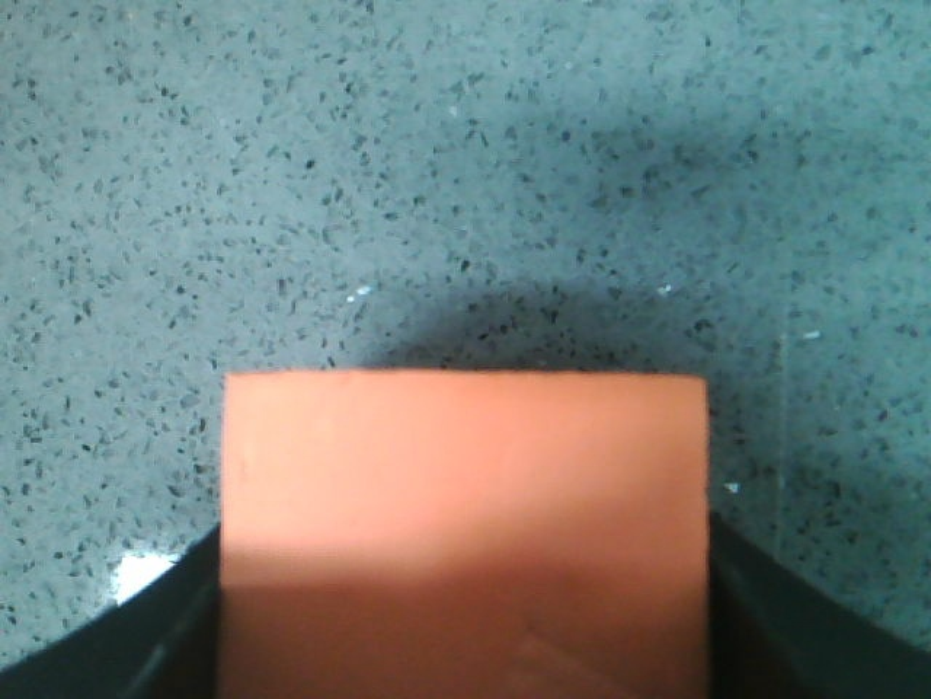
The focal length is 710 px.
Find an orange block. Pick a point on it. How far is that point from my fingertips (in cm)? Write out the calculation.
Where the fingertips would meet: at (479, 529), depth ≈ 11.7 cm
Orange block: at (441, 535), depth ≈ 8.0 cm
Ahead = object depth - fingertip depth = 8.0 - 11.7 = -3.7 cm
Right of the fingertips ≈ -0.5 cm
Down from the fingertips ≈ -0.9 cm
Straight-line distance = √(ahead² + right² + down²) = √((-3.7)² + (-0.5)² + (-0.9)²) = 3.8 cm
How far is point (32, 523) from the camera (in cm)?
16.0
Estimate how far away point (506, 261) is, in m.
0.16
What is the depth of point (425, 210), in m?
0.16
